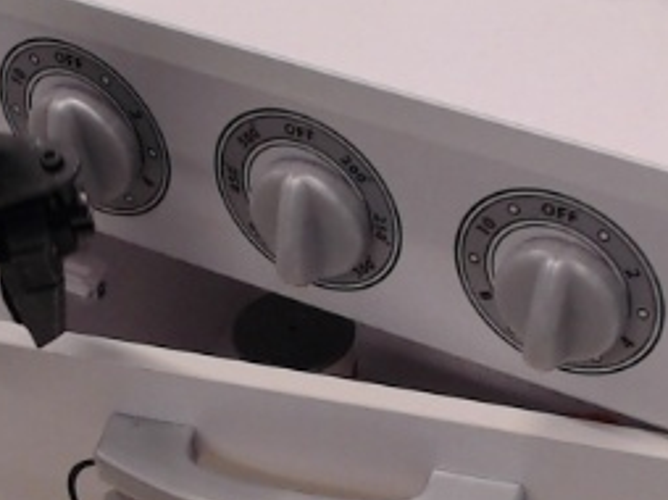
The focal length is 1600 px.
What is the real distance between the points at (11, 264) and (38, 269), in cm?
0.7
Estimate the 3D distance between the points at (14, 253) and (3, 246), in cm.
0.6
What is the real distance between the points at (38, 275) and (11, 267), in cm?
0.8
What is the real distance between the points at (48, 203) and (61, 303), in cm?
3.1
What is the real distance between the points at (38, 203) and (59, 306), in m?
0.036
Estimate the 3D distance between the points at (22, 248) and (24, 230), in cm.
0.5
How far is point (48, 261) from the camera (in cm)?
41.1
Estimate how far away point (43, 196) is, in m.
0.398
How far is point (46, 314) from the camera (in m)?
0.436
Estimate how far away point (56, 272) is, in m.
0.418
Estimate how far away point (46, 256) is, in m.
0.409
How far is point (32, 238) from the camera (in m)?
0.407
